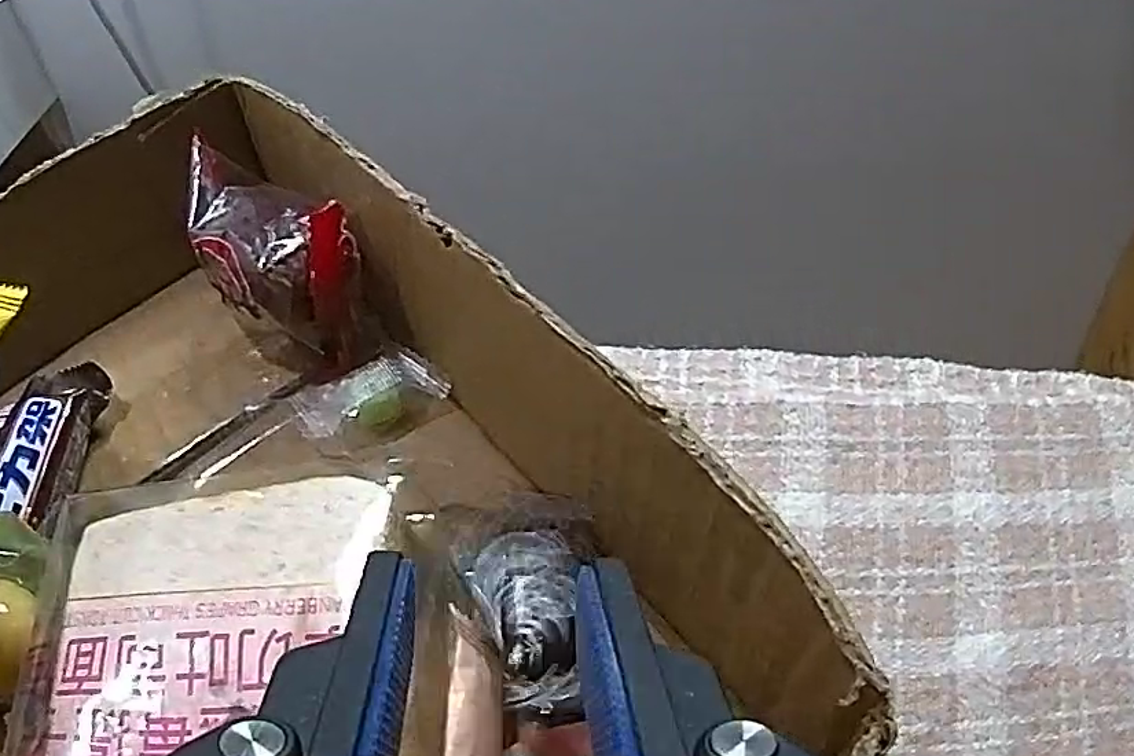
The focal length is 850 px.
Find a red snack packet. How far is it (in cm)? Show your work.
Location: (278, 252)
Endpoints: (238, 311), (306, 196)
Span in the image = √((306 - 238)² + (311 - 196)²) = 134 px
Actual span ≈ 3.6 cm
Distance = focal length · actual span / span in the image = 850 · 3.6 / 134 = 22.8 cm
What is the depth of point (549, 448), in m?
0.188
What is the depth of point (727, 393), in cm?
22.1
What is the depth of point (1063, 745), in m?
0.143
